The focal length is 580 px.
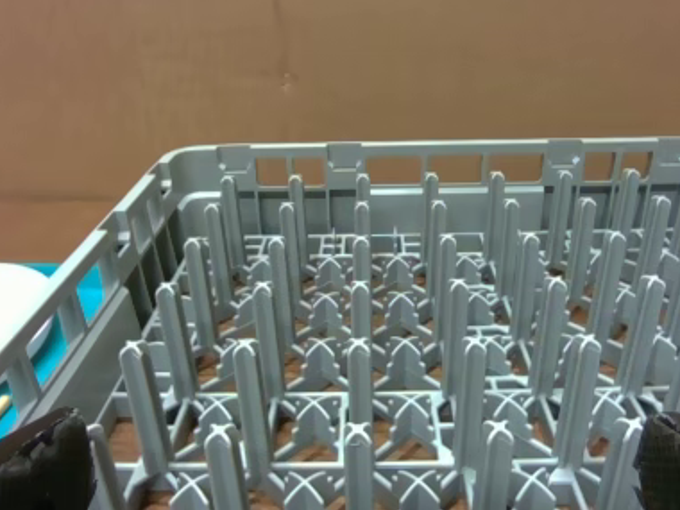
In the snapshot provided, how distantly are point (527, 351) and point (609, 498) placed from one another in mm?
138

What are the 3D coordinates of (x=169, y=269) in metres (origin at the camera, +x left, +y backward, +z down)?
(0.133, -0.461, 0.011)

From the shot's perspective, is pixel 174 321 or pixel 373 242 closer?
pixel 174 321

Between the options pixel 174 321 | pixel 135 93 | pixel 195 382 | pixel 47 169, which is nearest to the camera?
pixel 174 321

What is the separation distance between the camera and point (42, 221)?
2.052ft

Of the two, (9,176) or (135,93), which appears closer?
(135,93)

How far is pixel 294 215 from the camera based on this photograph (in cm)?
44.7

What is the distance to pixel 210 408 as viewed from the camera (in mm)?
330

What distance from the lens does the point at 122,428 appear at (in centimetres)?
35.3

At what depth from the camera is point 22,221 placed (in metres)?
0.628

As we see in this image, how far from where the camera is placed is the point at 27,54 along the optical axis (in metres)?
0.598

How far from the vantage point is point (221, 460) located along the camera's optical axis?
0.221 m

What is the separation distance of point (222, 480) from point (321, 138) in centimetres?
42.9

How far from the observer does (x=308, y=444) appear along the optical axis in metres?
0.319

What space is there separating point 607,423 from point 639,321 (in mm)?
59

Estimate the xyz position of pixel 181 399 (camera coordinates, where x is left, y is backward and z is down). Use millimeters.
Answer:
(91, -345, 84)

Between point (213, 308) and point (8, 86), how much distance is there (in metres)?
0.383

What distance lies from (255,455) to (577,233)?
0.988ft

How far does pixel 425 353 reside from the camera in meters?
0.377

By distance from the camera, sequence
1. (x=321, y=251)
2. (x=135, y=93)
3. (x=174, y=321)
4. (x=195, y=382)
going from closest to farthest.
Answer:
(x=174, y=321), (x=195, y=382), (x=321, y=251), (x=135, y=93)

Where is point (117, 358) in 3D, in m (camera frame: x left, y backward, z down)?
(0.136, -0.364, 0.063)

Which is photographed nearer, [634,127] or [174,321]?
[174,321]

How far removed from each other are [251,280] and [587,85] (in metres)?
0.369
